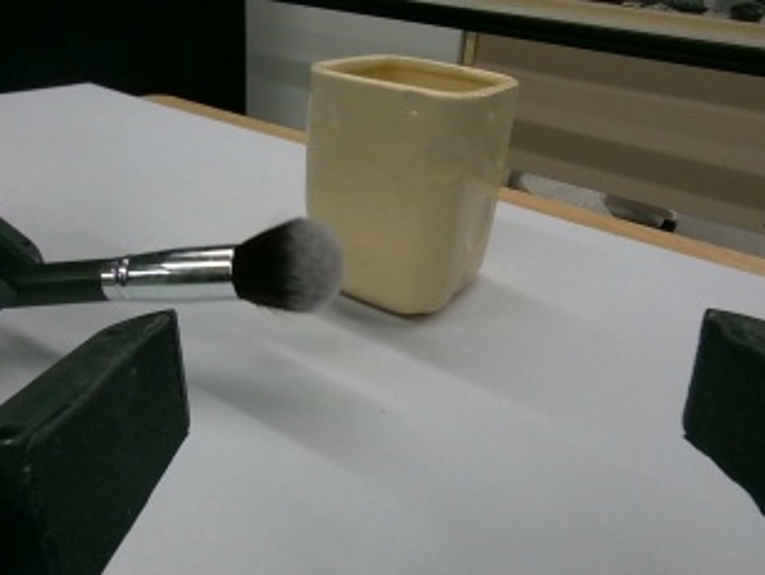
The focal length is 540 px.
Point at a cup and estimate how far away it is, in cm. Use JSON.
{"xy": [410, 117], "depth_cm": 21.4}
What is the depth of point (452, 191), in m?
0.229
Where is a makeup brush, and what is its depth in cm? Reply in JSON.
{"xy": [280, 270], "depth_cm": 18.0}
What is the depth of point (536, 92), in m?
1.375
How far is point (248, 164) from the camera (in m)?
0.444
